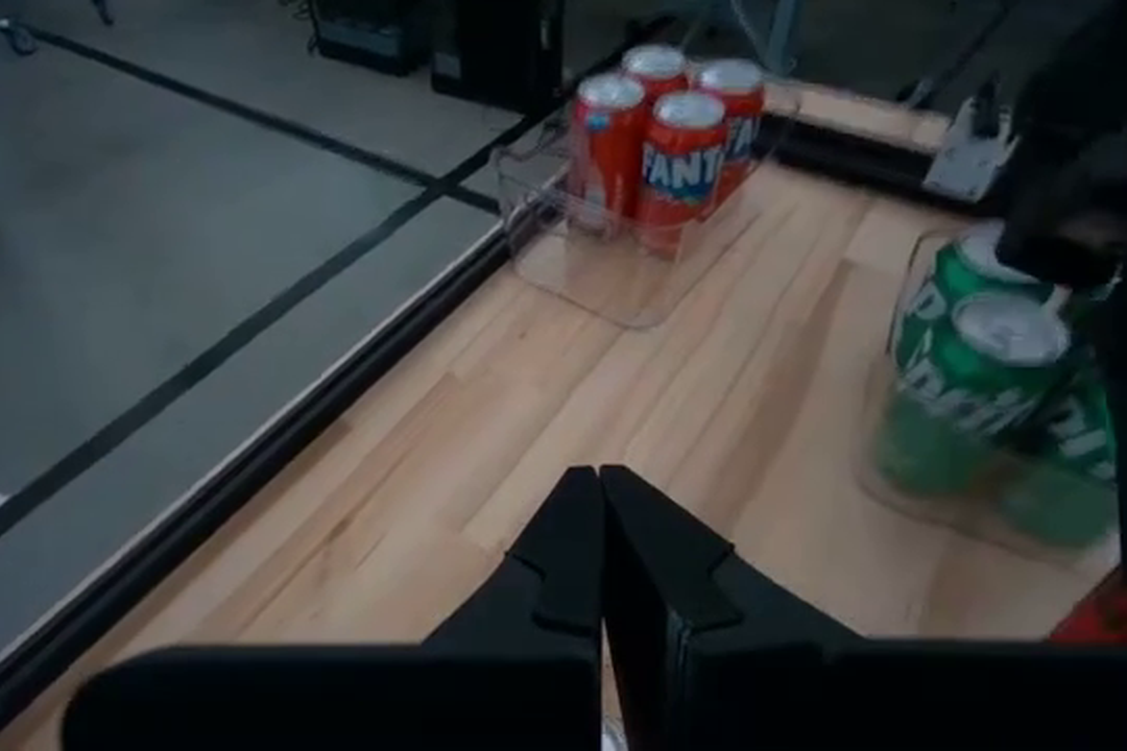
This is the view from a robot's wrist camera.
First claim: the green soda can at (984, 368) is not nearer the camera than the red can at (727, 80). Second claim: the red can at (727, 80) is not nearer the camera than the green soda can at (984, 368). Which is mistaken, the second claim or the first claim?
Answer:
The first claim.
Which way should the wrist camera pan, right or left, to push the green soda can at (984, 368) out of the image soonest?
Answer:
Left.
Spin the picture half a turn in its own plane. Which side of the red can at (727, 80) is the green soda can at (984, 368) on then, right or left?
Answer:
Left.
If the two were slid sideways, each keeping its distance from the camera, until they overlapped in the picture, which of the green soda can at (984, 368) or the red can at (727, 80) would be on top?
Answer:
The green soda can.
